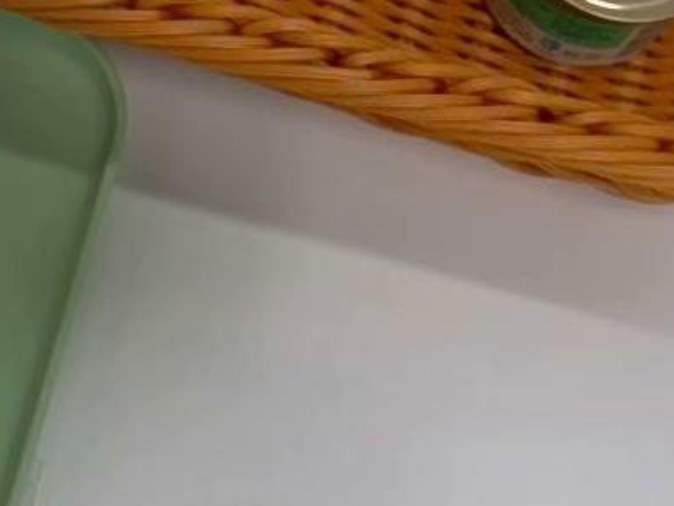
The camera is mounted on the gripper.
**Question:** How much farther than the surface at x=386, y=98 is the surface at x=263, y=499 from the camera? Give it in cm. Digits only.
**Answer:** 5.6

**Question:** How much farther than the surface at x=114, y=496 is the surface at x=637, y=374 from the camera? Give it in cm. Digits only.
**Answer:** 4.8

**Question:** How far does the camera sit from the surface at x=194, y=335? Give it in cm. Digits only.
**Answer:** 32.5

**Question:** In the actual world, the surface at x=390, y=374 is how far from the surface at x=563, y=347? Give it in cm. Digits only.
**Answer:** 5.5

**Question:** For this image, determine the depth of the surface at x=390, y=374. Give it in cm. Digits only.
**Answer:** 33.6

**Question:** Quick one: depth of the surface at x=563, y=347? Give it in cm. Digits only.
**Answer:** 35.2

